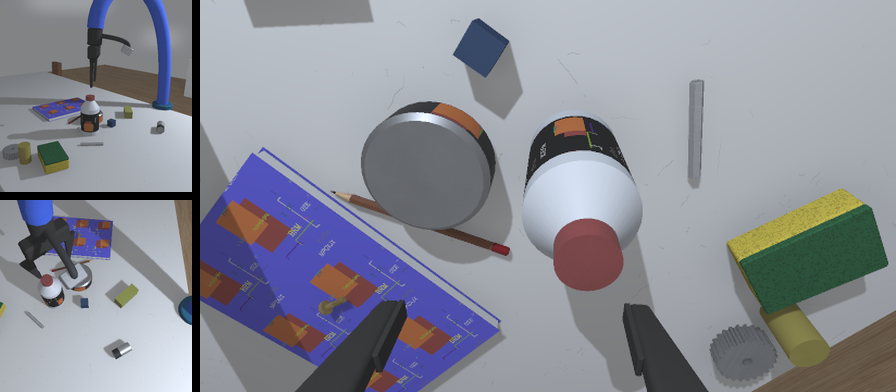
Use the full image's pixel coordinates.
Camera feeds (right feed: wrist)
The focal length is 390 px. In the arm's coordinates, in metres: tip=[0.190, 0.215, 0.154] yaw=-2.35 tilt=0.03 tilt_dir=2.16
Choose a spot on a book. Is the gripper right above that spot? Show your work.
Book: pixel (320, 257)
Going straight down, the gripper lands at: (526, 209)
Error right in the image: about -0.170 m
Error up in the image: about -0.095 m
Image right, in the arm's axes = (cos(yaw), sin(yaw)) = (cos(-2.35), sin(-2.35)) = (-0.703, -0.711)
Image up, in the arm's axes = (-sin(yaw), cos(yaw)) = (0.711, -0.703)
Move = error right * image right + error up * image up = -0.170 * (-0.703, -0.711) + (-0.095) * (0.711, -0.703) = (0.052, 0.188) m
Goal = tip + move = (0.190, 0.215) + (0.052, 0.188) = (0.242, 0.403) m
Distance to move = sqrt(0.052^2 + 0.188^2) = 0.195 m
Lined up (within 0.02 m)? 0.195 >= 0.02, so no
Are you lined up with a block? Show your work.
Block: pixel (480, 47)
Going straight down, the gripper lands at: (526, 209)
Error right in the image: about -0.031 m
Error up in the image: about 0.068 m
Image right, in the arm's axes = (cos(yaw), sin(yaw)) = (cos(-2.35), sin(-2.35)) = (-0.703, -0.711)
Image up, in the arm's axes = (-sin(yaw), cos(yaw)) = (0.711, -0.703)
Move = error right * image right + error up * image up = -0.031 * (-0.703, -0.711) + 0.068 * (0.711, -0.703) = (0.070, -0.026) m
Goal = tip + move = (0.190, 0.215) + (0.070, -0.026) = (0.260, 0.189) m
Distance to move = sqrt(0.070^2 + (-0.026)^2) = 0.075 m
Lined up (within 0.02 m)? 0.075 >= 0.02, so no
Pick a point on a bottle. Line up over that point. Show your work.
Bottle: pixel (580, 200)
Going straight down, the gripper lands at: (526, 209)
Error right in the image: about 0.026 m
Error up in the image: about 0.014 m
Image right, in the arm's axes = (cos(yaw), sin(yaw)) = (cos(-2.35), sin(-2.35)) = (-0.703, -0.711)
Image up, in the arm's axes = (-sin(yaw), cos(yaw)) = (0.711, -0.703)
Move = error right * image right + error up * image up = 0.026 * (-0.703, -0.711) + 0.014 * (0.711, -0.703) = (-0.008, -0.028) m
Goal = tip + move = (0.190, 0.215) + (-0.008, -0.028) = (0.182, 0.187) m
Distance to move = sqrt((-0.008)^2 + (-0.028)^2) = 0.029 m
Already lined up (within 0.02 m)? 0.029 >= 0.02, so no
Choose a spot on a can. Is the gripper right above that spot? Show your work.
Can: pixel (428, 166)
Going straight down, the gripper lands at: (526, 209)
Error right in the image: about -0.066 m
Error up in the image: about -0.003 m
Image right, in the arm's axes = (cos(yaw), sin(yaw)) = (cos(-2.35), sin(-2.35)) = (-0.703, -0.711)
Image up, in the arm's axes = (-sin(yaw), cos(yaw)) = (0.711, -0.703)
Move = error right * image right + error up * image up = -0.066 * (-0.703, -0.711) + (-0.003) * (0.711, -0.703) = (0.044, 0.049) m
Goal = tip + move = (0.190, 0.215) + (0.044, 0.049) = (0.234, 0.264) m
Distance to move = sqrt(0.044^2 + 0.049^2) = 0.066 m
Lined up (within 0.02 m)? 0.066 >= 0.02, so no
